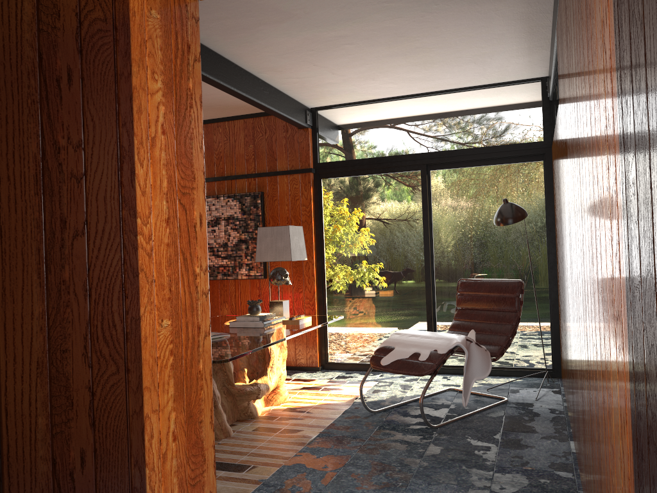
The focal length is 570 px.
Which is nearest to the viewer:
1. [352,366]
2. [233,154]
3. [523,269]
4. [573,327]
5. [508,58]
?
[573,327]

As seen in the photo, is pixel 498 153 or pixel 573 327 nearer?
pixel 573 327

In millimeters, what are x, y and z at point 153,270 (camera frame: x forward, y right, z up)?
(1516, -466, -64)

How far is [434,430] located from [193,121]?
265cm

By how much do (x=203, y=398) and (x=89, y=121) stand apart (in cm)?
86

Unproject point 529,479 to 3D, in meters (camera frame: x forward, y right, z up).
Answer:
(2.79, 0.98, -1.14)

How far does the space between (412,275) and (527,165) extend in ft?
4.57

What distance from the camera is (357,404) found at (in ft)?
14.0

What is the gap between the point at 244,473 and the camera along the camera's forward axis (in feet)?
9.84

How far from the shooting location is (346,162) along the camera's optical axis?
549 centimetres

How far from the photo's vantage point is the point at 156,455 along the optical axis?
1.49m

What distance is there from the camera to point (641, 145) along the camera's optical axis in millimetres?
861

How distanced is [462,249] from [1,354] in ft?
14.7

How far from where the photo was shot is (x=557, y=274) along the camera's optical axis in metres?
4.84

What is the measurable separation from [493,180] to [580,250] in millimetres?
3051

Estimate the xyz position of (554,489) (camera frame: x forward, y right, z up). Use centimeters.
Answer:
(266, 105, -113)

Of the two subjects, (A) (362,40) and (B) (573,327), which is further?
(A) (362,40)

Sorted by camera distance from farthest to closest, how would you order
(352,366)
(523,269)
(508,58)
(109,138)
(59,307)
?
1. (352,366)
2. (523,269)
3. (508,58)
4. (109,138)
5. (59,307)

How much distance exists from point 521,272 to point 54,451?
14.6 feet

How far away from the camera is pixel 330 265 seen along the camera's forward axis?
556 centimetres

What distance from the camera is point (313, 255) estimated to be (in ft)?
18.2

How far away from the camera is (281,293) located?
566 cm

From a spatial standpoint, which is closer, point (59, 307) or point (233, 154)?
point (59, 307)
